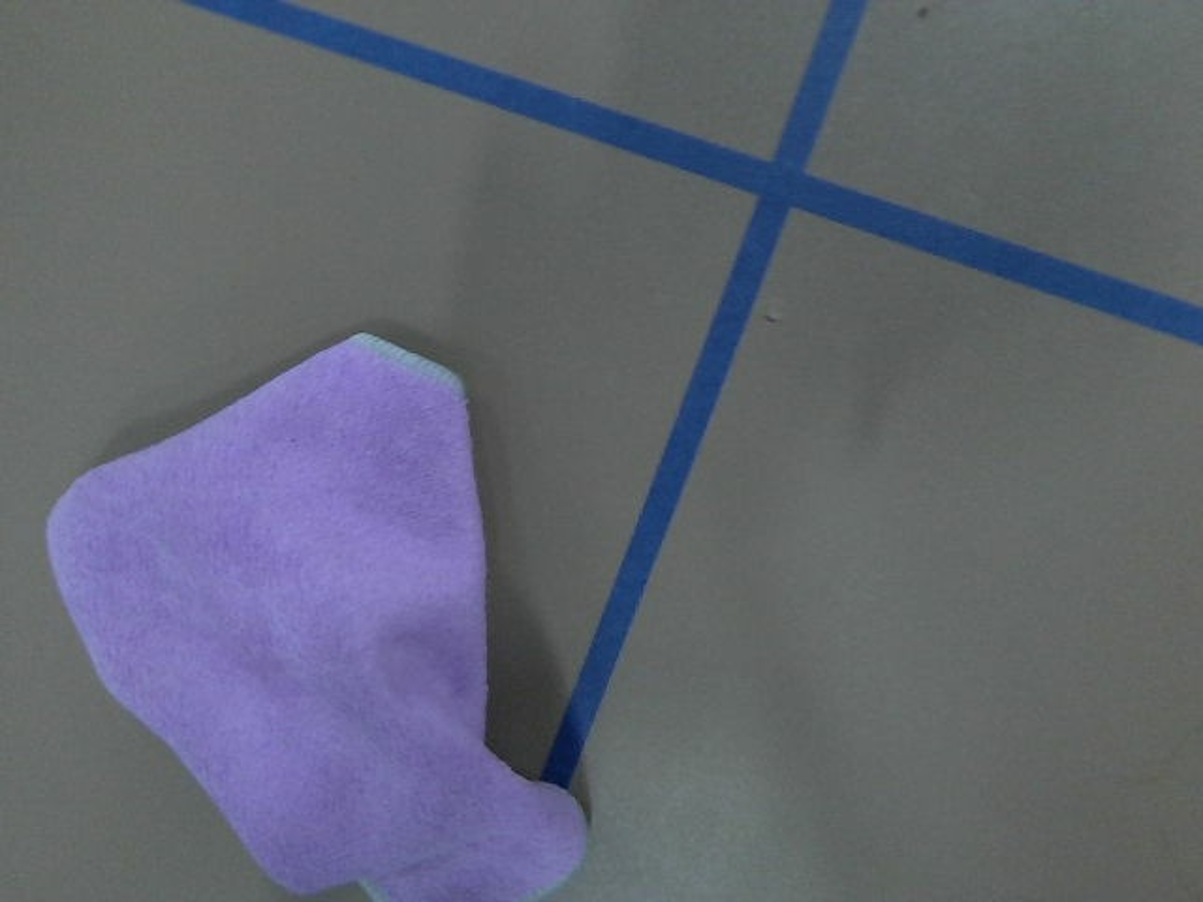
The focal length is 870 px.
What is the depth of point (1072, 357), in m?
0.250
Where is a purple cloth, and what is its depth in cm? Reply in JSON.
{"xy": [269, 572], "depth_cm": 26.6}
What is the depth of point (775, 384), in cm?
26.5
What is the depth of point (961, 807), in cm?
27.6
